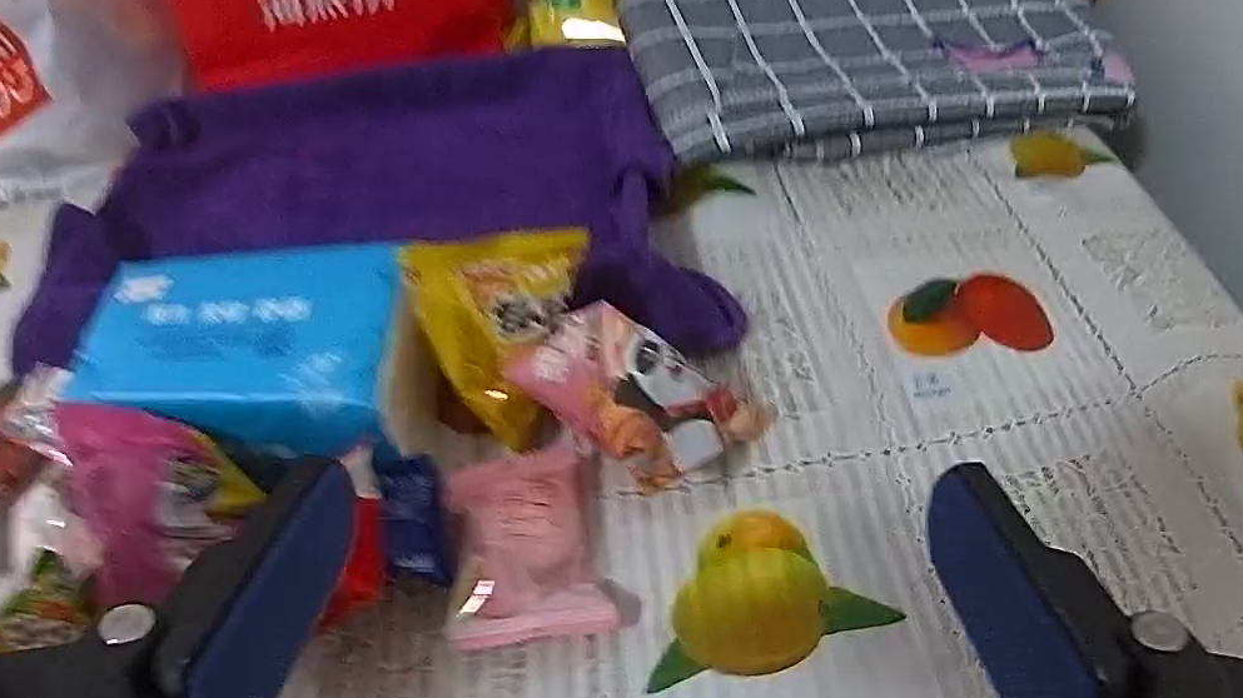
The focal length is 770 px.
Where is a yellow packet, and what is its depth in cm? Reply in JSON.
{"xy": [496, 293], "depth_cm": 27.6}
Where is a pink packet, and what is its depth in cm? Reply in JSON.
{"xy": [523, 537], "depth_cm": 24.5}
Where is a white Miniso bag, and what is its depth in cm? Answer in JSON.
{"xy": [23, 28], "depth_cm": 38.2}
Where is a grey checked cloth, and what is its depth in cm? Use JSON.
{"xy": [906, 5], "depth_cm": 48.6}
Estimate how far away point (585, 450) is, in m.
0.295
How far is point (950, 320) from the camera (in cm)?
33.2
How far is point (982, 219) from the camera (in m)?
0.387
